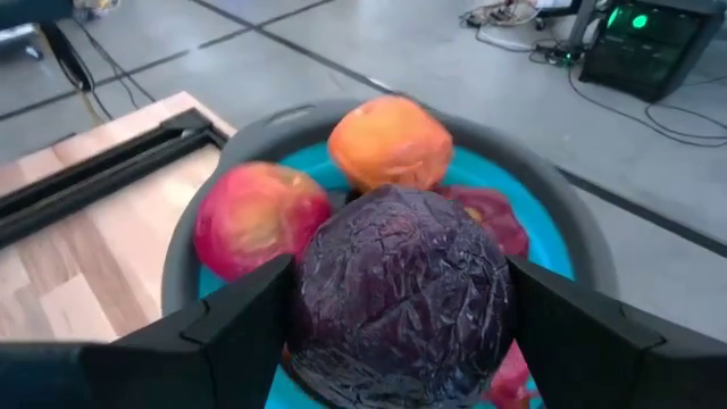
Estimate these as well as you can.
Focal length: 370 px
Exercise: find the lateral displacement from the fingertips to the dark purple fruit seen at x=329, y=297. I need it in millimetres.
18 millimetres left

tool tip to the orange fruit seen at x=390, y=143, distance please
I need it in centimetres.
about 7.8 centimetres

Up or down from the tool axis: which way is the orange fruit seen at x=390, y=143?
up

